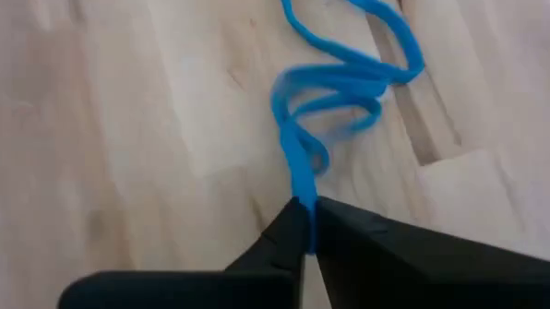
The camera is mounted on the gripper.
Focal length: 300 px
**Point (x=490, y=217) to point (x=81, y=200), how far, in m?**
Approx. 0.163 meters.

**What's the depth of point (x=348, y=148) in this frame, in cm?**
Approx. 12.3 centimeters.

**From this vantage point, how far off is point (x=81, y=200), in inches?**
Approx. 4.5 inches.

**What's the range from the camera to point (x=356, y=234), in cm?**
Approx. 6.3 centimeters.

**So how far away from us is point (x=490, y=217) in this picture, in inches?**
Approx. 4.8 inches.

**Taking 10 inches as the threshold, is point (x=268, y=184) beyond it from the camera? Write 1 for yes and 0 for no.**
0

